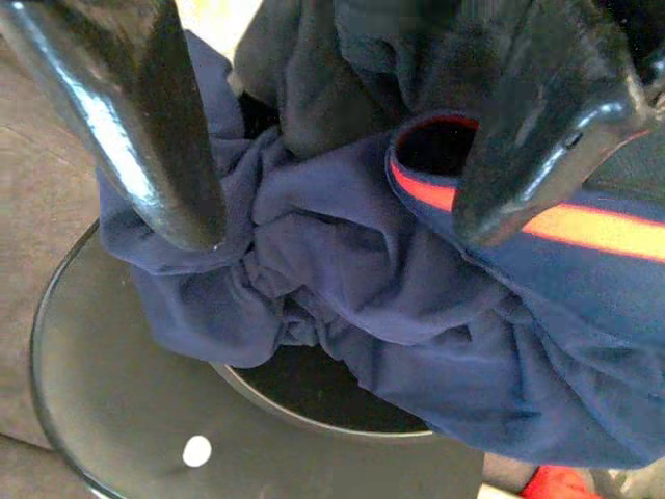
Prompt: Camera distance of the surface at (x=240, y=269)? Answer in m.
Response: 0.234 metres

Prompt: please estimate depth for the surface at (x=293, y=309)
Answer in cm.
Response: 28.3 centimetres

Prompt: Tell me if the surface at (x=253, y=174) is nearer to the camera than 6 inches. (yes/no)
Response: no

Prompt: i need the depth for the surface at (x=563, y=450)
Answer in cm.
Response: 21.7 centimetres

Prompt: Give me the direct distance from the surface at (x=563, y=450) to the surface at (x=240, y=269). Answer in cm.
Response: 20.1 centimetres

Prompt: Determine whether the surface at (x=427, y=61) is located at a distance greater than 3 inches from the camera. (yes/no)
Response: yes

